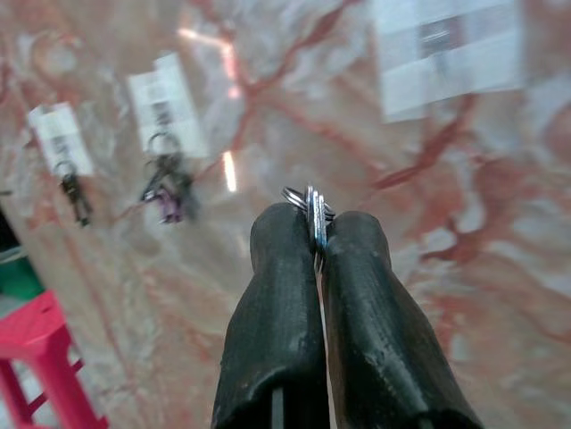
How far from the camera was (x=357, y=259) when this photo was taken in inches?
2.87

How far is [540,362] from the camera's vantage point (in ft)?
1.04

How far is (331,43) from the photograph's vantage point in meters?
0.31

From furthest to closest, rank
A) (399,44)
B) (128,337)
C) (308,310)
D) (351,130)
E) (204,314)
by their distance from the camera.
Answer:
(128,337), (204,314), (351,130), (399,44), (308,310)

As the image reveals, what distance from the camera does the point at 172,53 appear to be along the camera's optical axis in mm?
381

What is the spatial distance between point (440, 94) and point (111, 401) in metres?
0.83

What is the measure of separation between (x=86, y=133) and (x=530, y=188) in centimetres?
51.3

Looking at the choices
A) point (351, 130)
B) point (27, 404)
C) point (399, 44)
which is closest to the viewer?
point (399, 44)

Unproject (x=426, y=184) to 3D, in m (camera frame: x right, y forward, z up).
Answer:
(0.120, 0.312, 0.025)

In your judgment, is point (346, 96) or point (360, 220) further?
point (346, 96)

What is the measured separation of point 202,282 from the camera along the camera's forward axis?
48.4 cm

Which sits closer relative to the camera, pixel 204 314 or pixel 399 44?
pixel 399 44

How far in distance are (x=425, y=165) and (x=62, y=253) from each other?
611 mm

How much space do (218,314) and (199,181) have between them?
0.19m

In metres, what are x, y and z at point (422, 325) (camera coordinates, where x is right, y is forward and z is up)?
(0.024, 0.063, -0.020)

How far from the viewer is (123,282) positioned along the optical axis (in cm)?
57.0

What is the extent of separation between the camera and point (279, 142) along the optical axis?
1.186ft

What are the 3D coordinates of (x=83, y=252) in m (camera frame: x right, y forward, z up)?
(-0.339, 0.592, -0.065)

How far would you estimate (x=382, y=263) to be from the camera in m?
0.07

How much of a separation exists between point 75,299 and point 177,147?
1.427ft

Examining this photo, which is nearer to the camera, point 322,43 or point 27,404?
point 322,43

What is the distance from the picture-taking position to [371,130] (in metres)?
0.32

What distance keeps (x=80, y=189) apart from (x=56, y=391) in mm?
703
